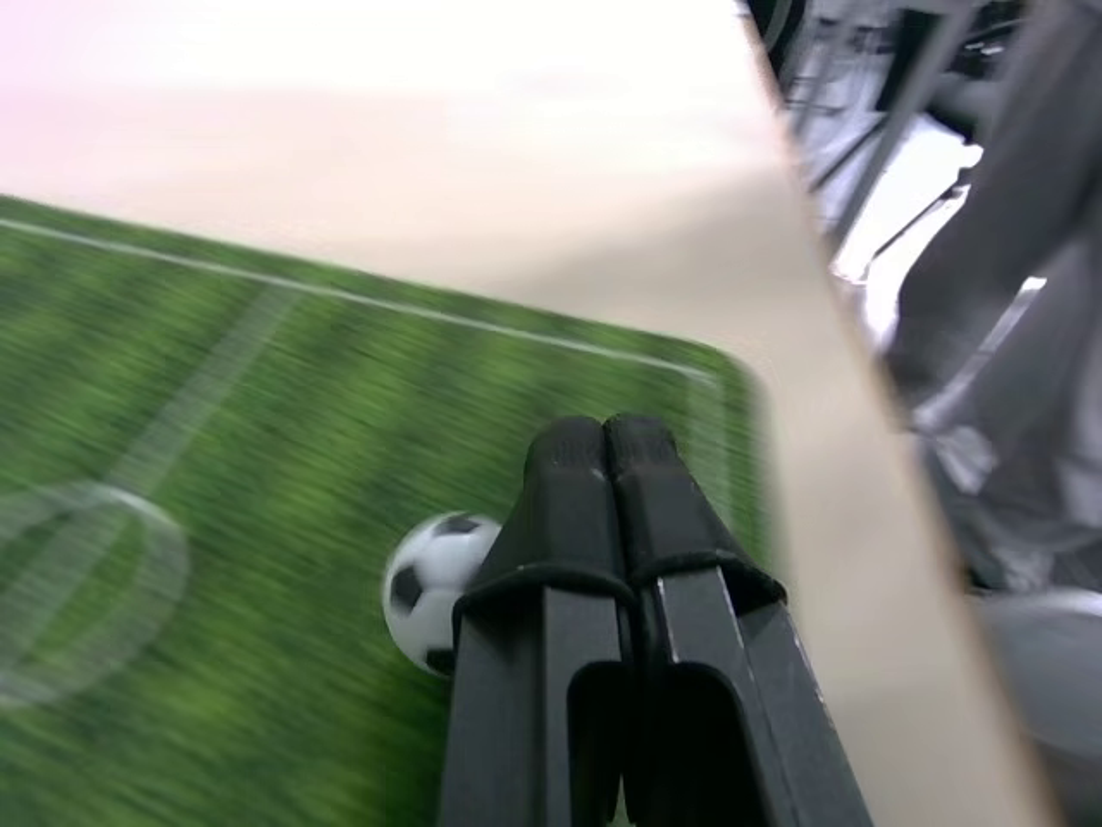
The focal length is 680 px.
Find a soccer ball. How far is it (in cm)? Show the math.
Position in the image: (434, 588)
Endpoints: (404, 652), (455, 513)
Apparent span = sqrt((455 - 404)**2 + (652 - 513)**2) = 148 px
Actual span ~ 2.4 cm
Distance from the camera = focal length * actual span / apparent span = 680 * 2.4 / 148 = 11.0 cm
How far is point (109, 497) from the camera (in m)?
0.12
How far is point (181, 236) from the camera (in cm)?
19.1
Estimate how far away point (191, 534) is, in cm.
12.0
